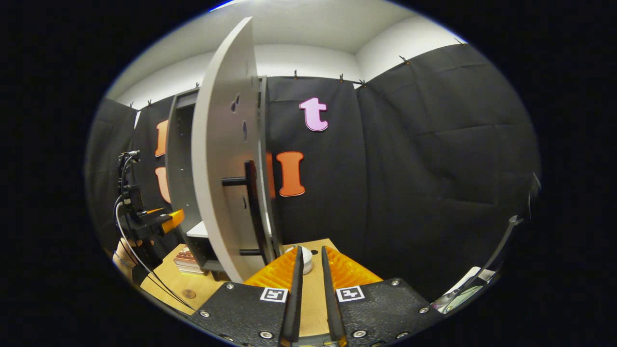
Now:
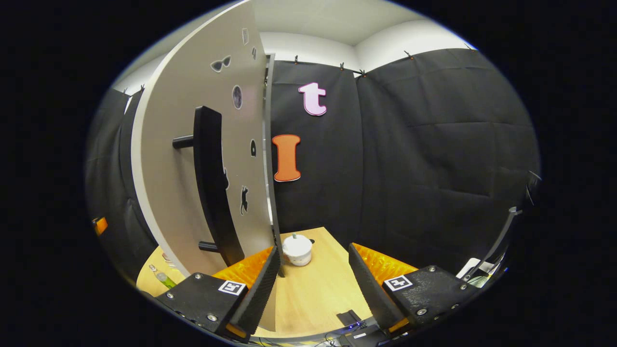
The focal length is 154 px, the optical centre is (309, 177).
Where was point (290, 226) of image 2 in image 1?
[295, 238]
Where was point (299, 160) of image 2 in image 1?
[302, 176]
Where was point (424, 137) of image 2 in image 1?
[425, 146]
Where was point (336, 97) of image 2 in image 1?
[337, 111]
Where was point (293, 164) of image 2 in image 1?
[297, 180]
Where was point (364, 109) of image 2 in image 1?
[366, 121]
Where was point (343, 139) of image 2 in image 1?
[346, 153]
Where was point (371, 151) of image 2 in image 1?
[374, 163]
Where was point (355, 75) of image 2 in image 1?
[356, 86]
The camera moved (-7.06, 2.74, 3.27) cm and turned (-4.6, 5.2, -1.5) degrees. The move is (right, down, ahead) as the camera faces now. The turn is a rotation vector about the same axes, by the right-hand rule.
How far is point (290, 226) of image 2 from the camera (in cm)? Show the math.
Same point in image 1: (295, 238)
Lens distortion: too large to triangulate
Depth by eye ≈ 108.3 cm
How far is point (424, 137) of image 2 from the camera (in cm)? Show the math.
Same point in image 1: (425, 146)
Lens distortion: too large to triangulate
Depth by eye ≈ 66.9 cm
